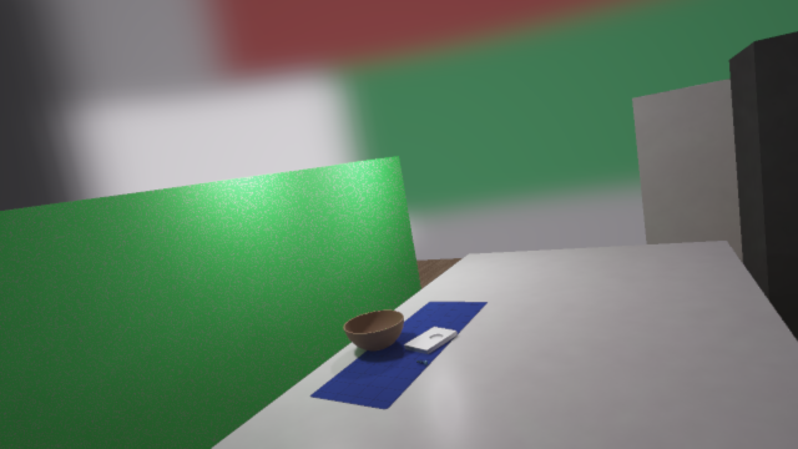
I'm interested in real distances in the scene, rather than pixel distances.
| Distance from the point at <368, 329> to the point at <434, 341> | 0.21 m |
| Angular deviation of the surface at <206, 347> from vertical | 0 degrees |
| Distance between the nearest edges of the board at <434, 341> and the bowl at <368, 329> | 0.03 m |
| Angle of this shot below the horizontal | 8 degrees |
